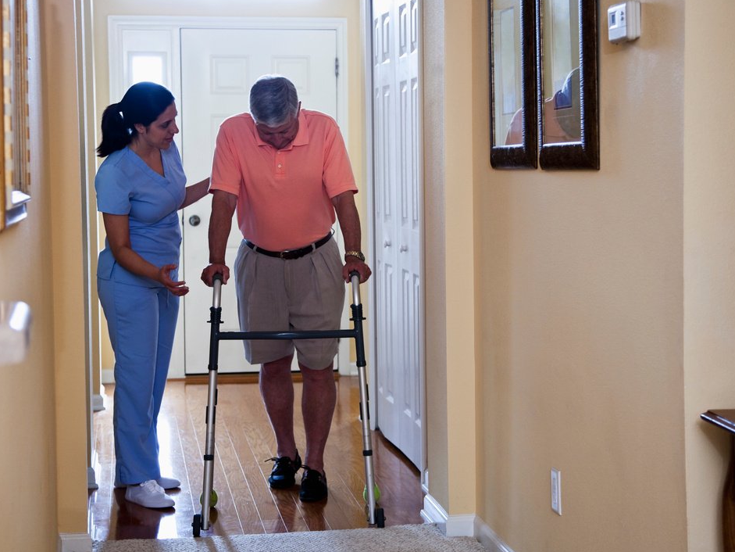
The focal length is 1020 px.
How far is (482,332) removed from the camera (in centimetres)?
334

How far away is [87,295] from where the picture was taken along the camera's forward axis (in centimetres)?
364

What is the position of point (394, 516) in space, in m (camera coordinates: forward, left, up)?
(3.69, -0.09, -0.86)

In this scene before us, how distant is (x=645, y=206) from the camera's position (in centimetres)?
222

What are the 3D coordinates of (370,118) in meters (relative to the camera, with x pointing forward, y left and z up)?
(4.90, -0.01, 0.76)

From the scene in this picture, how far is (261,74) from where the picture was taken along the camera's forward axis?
6.00 m

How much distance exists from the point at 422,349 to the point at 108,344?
9.56ft

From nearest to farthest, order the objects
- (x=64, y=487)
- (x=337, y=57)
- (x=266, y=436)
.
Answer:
(x=64, y=487)
(x=266, y=436)
(x=337, y=57)

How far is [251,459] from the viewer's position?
4382mm

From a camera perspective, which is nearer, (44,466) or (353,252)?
(44,466)

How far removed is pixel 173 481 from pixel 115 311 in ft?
2.54

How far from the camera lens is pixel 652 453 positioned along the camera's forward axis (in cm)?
225

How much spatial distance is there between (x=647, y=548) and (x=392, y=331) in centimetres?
242

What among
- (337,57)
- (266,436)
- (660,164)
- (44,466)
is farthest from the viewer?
(337,57)

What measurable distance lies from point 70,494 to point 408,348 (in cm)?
162

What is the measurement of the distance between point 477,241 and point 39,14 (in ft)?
4.97

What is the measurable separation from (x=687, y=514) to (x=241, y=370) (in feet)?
14.1

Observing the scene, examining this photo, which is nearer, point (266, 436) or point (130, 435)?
point (130, 435)

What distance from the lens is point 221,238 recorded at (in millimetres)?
3665

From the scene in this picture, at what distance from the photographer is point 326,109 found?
6.10 m

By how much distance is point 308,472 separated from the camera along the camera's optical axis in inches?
152

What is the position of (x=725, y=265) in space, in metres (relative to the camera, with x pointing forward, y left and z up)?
(2.09, -0.72, 0.02)

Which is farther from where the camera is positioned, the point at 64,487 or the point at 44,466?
the point at 64,487
